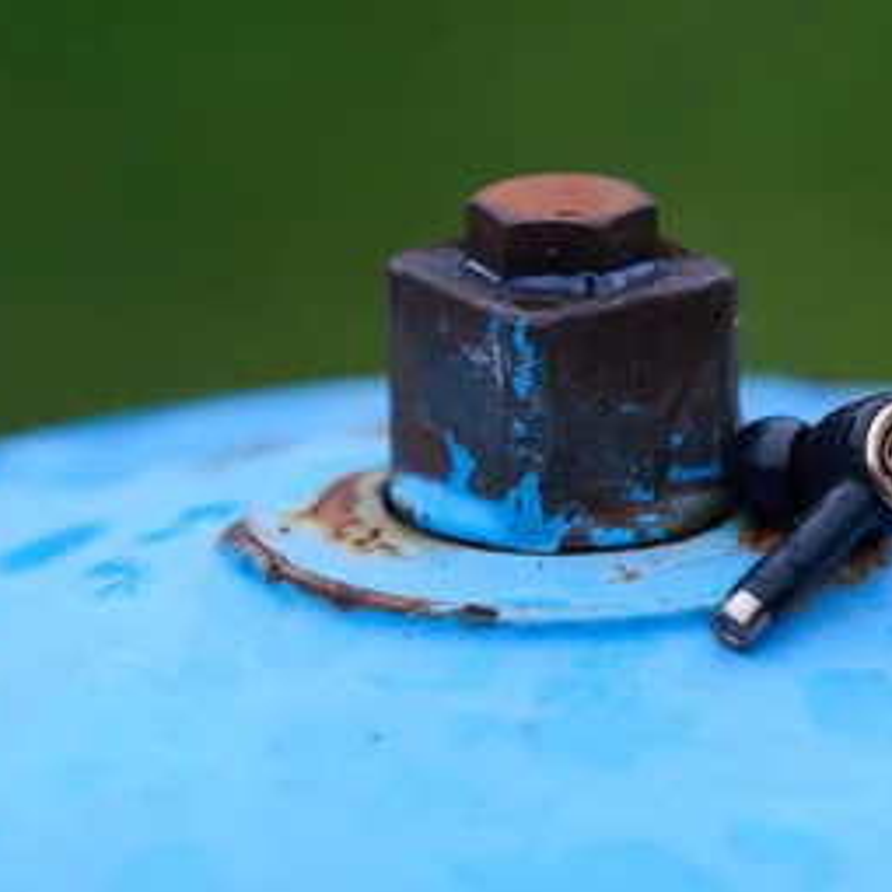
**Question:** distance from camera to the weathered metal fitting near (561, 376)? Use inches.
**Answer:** 16.8

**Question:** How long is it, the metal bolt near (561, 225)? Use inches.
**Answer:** 0.8

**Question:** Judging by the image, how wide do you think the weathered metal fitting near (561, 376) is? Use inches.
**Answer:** 1.5

